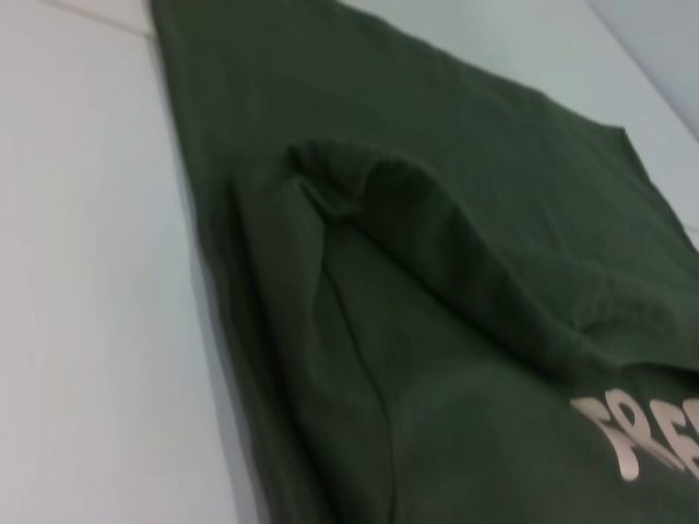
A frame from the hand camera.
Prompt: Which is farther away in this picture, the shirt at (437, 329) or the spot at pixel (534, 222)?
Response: spot at pixel (534, 222)

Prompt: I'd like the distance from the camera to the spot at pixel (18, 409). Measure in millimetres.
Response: 173

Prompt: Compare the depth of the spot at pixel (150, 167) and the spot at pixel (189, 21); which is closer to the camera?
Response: spot at pixel (150, 167)

